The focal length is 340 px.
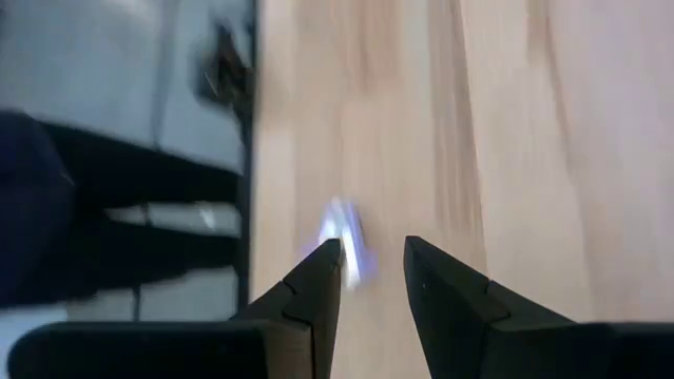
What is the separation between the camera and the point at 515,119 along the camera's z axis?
19.7 centimetres

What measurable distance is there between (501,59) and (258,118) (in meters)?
0.203

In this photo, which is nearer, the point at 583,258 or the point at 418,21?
the point at 583,258

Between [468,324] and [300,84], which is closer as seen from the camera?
[468,324]

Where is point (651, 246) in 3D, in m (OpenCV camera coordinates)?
(0.145, 0.026, 0.155)

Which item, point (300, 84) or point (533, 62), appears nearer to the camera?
point (533, 62)

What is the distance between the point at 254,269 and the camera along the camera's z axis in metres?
0.286

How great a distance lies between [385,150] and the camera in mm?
238

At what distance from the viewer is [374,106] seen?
0.249m

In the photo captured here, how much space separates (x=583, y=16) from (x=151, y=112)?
89.12 inches

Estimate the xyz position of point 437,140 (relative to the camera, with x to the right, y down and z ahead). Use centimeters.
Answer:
(6.4, -3.1, 22.0)

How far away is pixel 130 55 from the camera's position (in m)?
2.295

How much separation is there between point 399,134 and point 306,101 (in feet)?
0.303

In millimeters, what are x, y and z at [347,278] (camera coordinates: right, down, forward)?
(7, 60, 231)

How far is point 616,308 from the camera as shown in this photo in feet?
0.519

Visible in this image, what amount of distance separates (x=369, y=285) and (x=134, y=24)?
2.809 meters

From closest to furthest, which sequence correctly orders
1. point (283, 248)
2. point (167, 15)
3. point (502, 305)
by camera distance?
point (502, 305) → point (283, 248) → point (167, 15)

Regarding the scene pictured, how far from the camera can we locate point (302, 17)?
307 millimetres

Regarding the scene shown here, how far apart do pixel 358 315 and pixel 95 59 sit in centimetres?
311.9

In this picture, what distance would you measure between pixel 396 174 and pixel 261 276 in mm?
140

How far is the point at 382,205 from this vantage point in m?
0.233

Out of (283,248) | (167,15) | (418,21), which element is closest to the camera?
(418,21)

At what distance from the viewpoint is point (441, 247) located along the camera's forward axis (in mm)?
206
